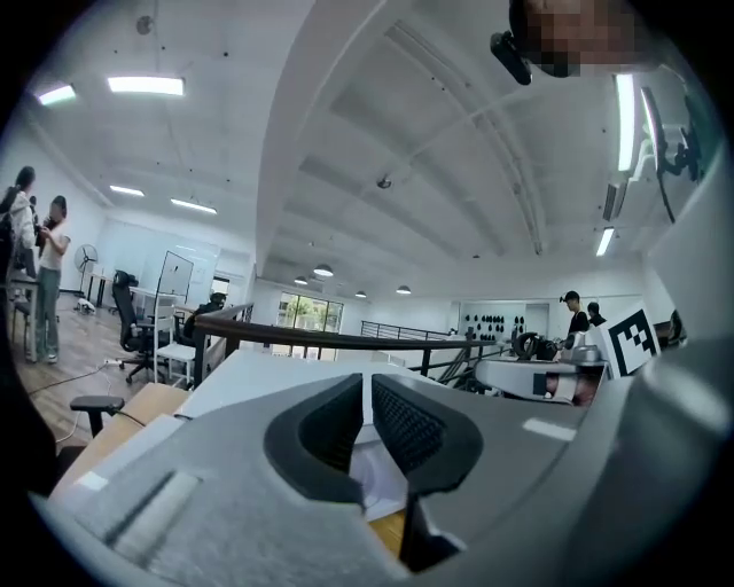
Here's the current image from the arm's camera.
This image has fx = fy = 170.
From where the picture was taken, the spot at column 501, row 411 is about 5.2cm away.
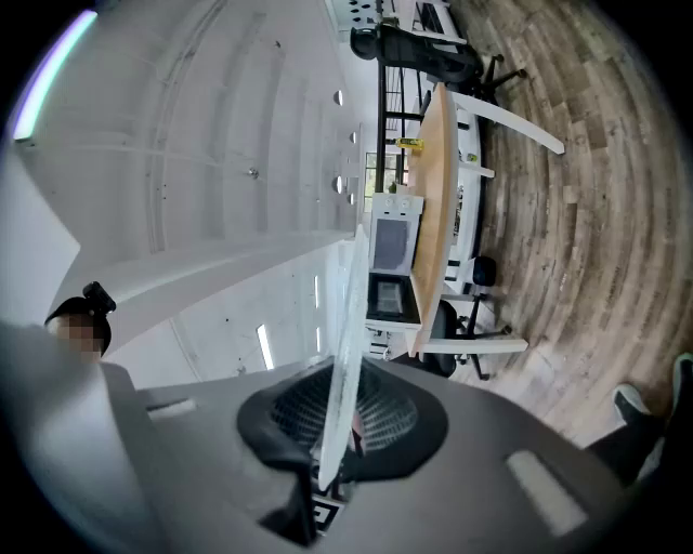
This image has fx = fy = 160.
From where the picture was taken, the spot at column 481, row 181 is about 104.5cm away.
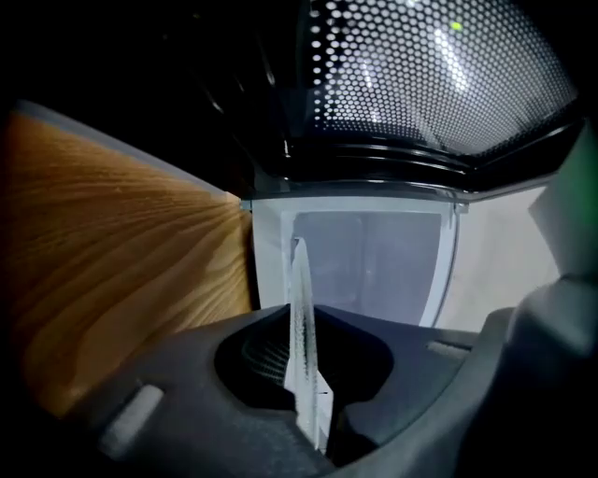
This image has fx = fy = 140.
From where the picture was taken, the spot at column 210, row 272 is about 9.1cm away.
